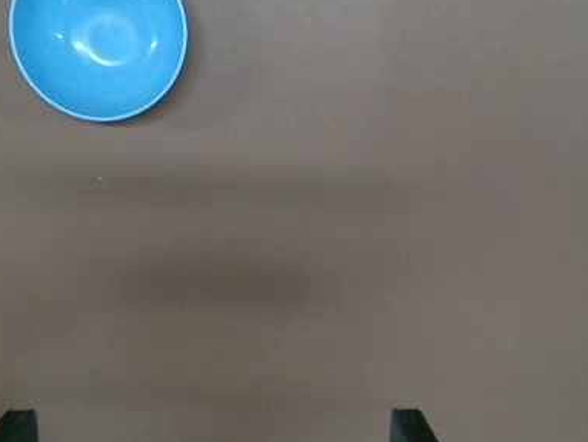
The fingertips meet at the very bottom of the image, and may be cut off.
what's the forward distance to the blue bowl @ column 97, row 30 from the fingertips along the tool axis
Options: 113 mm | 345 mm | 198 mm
345 mm
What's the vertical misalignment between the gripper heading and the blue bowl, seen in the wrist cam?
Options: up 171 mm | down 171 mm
up 171 mm
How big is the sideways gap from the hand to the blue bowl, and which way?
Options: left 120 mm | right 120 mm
left 120 mm
